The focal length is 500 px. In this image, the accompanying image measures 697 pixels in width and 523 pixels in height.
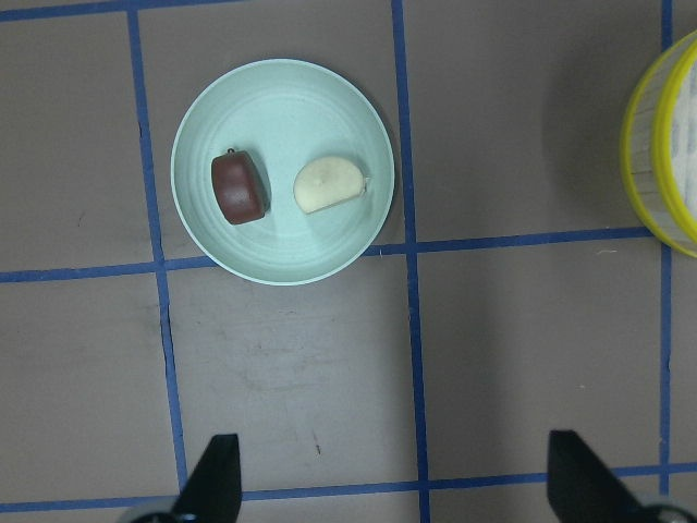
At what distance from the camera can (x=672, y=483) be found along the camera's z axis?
505mm

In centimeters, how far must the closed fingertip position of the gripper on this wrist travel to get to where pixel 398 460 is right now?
37.5

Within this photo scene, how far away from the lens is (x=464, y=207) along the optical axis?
47.7cm

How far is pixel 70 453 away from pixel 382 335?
0.340 metres

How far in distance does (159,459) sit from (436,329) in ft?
1.010

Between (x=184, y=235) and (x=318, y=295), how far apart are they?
0.141 meters

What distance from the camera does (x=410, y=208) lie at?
1.567 ft

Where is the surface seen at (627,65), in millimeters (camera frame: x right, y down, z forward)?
(252, -179, 460)

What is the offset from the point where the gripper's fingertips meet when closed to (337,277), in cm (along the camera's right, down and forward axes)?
(-2.8, -4.2, 32.5)

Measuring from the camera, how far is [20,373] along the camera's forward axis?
1.640 ft

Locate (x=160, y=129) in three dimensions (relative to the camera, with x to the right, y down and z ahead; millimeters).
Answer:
(-181, -123, 472)

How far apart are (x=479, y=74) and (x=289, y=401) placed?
0.361 meters

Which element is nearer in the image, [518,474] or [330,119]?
[330,119]

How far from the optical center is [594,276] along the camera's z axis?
48.3 centimetres

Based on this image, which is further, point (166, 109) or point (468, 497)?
point (468, 497)

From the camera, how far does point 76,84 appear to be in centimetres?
46.8

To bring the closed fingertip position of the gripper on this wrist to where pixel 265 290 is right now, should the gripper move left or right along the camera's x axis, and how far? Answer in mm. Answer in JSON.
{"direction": "left", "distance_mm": 97}

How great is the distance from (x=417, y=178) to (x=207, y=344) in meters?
0.260

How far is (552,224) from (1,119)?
530mm

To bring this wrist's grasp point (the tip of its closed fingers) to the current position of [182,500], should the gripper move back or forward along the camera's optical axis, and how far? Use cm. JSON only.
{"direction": "back", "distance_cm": 4.8}

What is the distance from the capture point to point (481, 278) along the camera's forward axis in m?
0.484

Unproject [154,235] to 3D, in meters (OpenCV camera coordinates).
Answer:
(-0.191, -0.024, 0.483)

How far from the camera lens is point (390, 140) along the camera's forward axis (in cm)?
47.1

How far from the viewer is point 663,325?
1.600ft

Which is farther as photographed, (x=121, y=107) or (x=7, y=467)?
(x=7, y=467)
